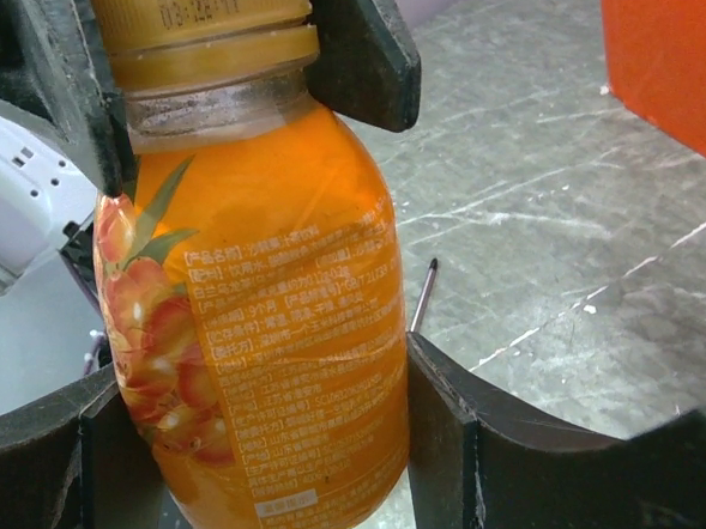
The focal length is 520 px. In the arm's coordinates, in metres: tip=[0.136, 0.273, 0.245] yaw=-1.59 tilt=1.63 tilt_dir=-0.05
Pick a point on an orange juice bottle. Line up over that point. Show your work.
Orange juice bottle: at (249, 281)
Spot straight below the gripper: (293, 341)
Error right in the picture ≈ 0.020 m (measured parallel to the ground, though from here the point appears left of the landing spot)
Error up in the picture ≈ -0.032 m (measured parallel to the ground, though from here the point appears above the landing spot)
Picture right, in the arm's axes = (cos(yaw), sin(yaw)) = (cos(-1.59), sin(-1.59)) = (-0.019, -1.000)
Picture up, in the arm's axes = (-sin(yaw), cos(yaw)) = (1.000, -0.019)
Move = error right × picture right + error up × picture up = 0.020 × (-0.019, -1.000) + (-0.032) × (1.000, -0.019) = (-0.032, -0.019) m
New position = tip + move = (0.136, 0.273) + (-0.032, -0.019) = (0.104, 0.254) m
Distance to move = √((-0.032)² + (-0.019)²) = 0.037 m
Already lined up (within 0.02 m)? 0.037 ≥ 0.02, so no
